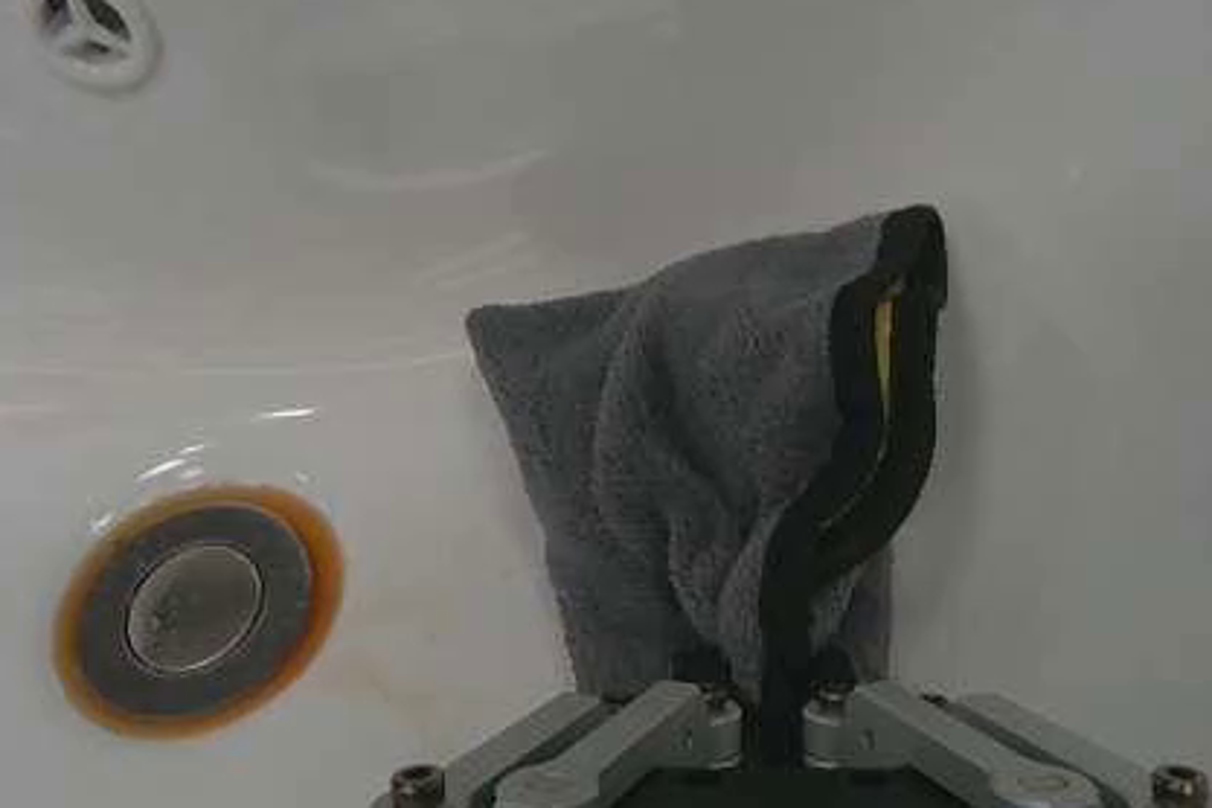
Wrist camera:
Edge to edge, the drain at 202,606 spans 68 mm.
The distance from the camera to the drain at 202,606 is 272 mm.
